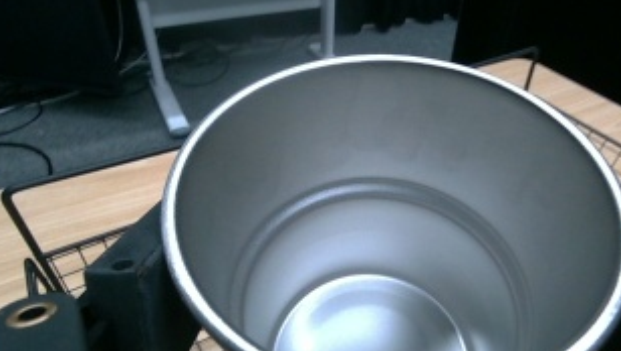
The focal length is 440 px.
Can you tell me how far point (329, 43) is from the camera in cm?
188.9

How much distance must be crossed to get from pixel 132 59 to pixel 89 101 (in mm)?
321

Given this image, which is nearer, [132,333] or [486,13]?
[132,333]

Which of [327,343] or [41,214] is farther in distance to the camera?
[41,214]

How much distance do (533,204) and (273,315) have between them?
0.223ft

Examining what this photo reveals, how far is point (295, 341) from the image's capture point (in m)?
0.116

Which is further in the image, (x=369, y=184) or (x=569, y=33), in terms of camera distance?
(x=569, y=33)

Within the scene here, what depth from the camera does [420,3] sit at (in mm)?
2280

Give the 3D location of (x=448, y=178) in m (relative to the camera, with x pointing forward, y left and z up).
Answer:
(0.101, -0.032, -0.001)

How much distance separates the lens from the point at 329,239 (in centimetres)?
11.9

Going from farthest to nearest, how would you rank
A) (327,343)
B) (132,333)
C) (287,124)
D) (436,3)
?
(436,3), (327,343), (287,124), (132,333)

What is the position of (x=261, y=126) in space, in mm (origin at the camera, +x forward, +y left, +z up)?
(88, 10, 10)

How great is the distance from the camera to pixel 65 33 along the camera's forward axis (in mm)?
1385

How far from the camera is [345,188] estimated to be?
11.0 centimetres

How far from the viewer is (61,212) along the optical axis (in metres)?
0.358

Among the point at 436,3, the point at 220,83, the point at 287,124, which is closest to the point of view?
the point at 287,124

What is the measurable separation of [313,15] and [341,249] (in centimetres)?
222.0

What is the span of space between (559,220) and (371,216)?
50 millimetres

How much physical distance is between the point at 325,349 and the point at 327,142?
0.056 meters

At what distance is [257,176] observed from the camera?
0.092 metres

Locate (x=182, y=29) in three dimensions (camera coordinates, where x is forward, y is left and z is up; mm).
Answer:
(2014, 570, 655)

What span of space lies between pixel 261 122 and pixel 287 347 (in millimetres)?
62

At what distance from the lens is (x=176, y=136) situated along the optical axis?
150.4cm
